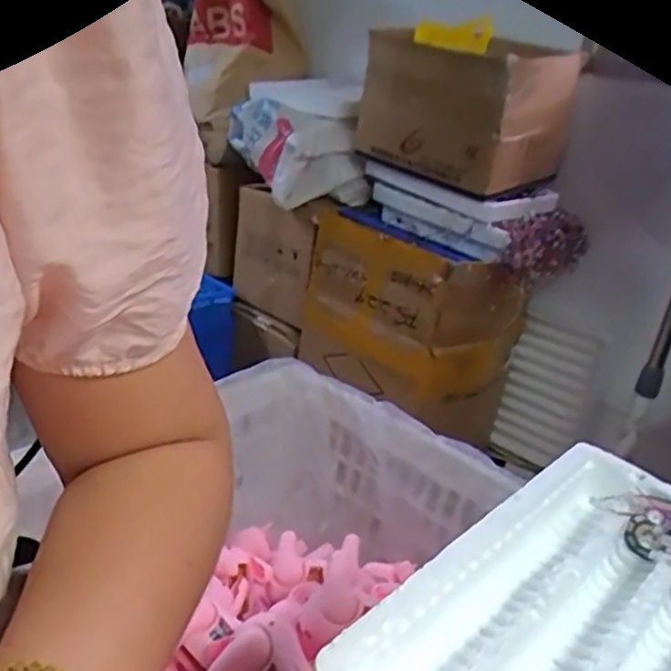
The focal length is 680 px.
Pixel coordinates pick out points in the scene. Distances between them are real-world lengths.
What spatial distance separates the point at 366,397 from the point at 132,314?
3.086 ft

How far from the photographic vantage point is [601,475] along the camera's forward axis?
1.312ft

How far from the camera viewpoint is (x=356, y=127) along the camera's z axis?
148.6cm

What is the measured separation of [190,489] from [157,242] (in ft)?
0.406

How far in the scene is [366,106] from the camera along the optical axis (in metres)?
1.444

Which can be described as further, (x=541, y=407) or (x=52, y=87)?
(x=541, y=407)

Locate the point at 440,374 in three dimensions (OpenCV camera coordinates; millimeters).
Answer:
(213, 78, 1382)

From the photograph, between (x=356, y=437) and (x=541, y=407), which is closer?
(x=356, y=437)

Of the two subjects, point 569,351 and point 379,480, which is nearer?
point 379,480

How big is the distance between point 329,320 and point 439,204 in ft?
1.183

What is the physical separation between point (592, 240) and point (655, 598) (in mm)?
1212

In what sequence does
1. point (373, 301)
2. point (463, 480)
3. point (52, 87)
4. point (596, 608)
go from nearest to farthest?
point (52, 87) → point (596, 608) → point (463, 480) → point (373, 301)

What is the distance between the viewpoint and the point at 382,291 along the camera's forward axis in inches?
56.87

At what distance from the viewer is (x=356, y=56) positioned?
145.1cm

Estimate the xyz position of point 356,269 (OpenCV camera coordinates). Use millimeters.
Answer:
(45, -143, 1480)

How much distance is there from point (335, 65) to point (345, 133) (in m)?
0.164

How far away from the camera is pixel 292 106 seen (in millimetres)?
1628

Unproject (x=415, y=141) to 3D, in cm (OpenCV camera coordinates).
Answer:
(15.9, -38.7, 136.3)

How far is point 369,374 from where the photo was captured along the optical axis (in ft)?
4.924

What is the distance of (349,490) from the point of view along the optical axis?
1198mm

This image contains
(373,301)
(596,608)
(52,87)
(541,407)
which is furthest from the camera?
(541,407)

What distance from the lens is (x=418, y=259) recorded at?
1342mm

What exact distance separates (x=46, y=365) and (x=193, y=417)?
3.13 inches
